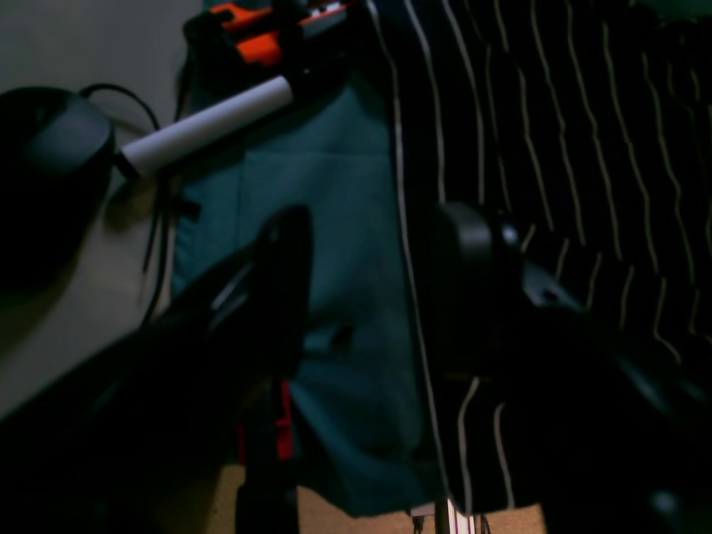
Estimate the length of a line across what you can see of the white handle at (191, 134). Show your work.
Real size ≈ 9.7 cm
Endpoints: (130, 162), (291, 89)
Apparent size = √((291 - 130)² + (162 - 89)²) = 177 px
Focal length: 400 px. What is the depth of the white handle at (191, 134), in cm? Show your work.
Distance from the camera = focal length × real size / apparent size = 400 × 9.7 / 177 = 21.9 cm
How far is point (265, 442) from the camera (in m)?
0.20
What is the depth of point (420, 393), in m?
0.24
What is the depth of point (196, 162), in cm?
23.4
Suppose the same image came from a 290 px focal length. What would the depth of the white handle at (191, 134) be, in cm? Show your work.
Distance from the camera = focal length × real size / apparent size = 290 × 9.7 / 177 = 15.9 cm
